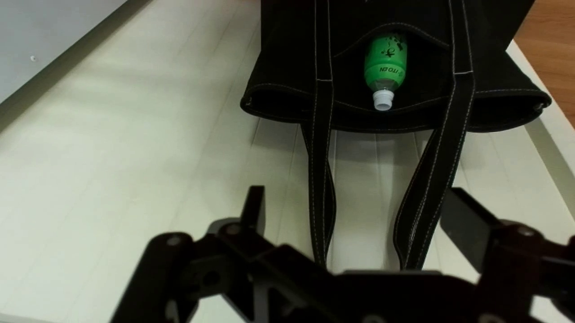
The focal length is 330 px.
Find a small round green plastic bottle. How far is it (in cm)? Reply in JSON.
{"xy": [386, 63], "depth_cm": 50.0}
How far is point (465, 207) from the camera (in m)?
0.138
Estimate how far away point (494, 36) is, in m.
0.545
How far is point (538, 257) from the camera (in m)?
0.096
